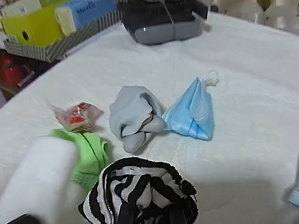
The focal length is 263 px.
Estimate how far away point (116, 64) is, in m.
0.427
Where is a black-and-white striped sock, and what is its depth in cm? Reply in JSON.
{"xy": [145, 192], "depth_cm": 11.7}
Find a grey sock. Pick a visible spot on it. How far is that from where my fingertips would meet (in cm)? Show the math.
Where the fingertips would meet: pixel (150, 219), depth ≈ 12.9 cm
Grey sock: pixel (132, 117), depth ≈ 26.6 cm
Ahead = object depth - fingertip depth = 26.6 - 12.9 = 13.7 cm
Right of the fingertips ≈ -1.6 cm
Down from the fingertips ≈ -6.7 cm
Distance = √(ahead² + right² + down²) = √(13.7² + (-1.6)² + (-6.7)²) = 15.3 cm
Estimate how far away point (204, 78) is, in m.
0.366
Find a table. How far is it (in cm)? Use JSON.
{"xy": [256, 65], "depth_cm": 37.8}
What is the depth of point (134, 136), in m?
0.270
